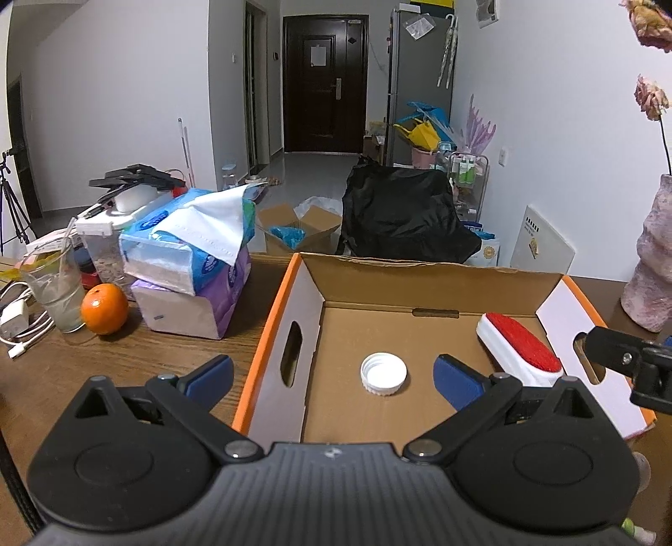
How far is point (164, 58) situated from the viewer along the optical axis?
1757mm

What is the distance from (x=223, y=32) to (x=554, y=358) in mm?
2987

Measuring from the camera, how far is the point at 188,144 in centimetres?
220.0

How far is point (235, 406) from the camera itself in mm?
249

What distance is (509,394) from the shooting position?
0.080 metres

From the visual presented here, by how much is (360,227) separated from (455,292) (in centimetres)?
98.0

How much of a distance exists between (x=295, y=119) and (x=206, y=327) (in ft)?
14.415

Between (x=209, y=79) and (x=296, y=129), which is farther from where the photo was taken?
(x=296, y=129)

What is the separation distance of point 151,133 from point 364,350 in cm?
273.9

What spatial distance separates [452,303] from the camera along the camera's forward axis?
346 millimetres

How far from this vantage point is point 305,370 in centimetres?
26.8

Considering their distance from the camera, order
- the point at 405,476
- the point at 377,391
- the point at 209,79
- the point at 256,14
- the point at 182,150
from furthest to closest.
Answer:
the point at 256,14, the point at 182,150, the point at 209,79, the point at 377,391, the point at 405,476

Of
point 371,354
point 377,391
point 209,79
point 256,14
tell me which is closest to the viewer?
point 377,391

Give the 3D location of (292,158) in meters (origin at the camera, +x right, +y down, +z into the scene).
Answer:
(-0.559, -1.618, 3.955)

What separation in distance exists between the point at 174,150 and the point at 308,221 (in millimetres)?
1459

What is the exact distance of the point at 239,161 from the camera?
287.7cm

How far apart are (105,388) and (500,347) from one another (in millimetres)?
285

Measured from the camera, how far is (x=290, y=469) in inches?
2.07

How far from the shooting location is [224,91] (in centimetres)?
226.0

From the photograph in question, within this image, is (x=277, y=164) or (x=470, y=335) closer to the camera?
(x=470, y=335)

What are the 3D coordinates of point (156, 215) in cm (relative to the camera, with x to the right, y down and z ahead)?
(-18.4, -6.7, 28.2)

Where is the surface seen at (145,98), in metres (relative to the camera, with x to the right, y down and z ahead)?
(-1.583, -1.513, 1.942)
